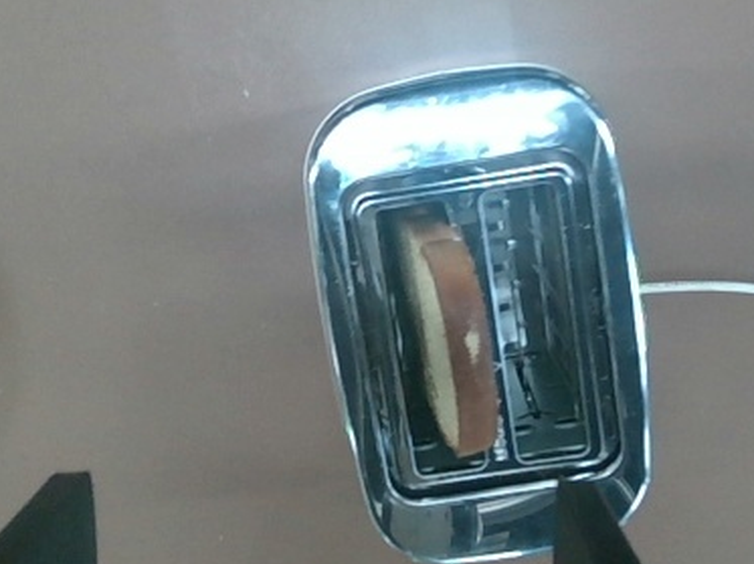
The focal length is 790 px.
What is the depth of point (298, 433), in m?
0.591
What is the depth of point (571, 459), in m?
0.396
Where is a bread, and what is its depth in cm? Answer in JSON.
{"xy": [441, 279], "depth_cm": 34.2}
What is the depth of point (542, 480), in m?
0.397
